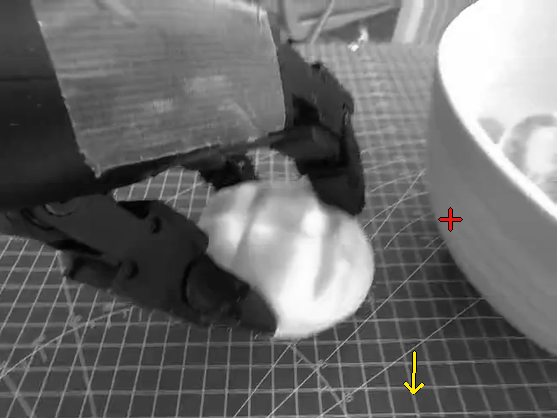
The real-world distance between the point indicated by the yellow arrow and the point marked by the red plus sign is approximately 73 mm.
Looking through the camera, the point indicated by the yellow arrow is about 140 mm away.
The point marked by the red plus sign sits 127 mm from the camera.
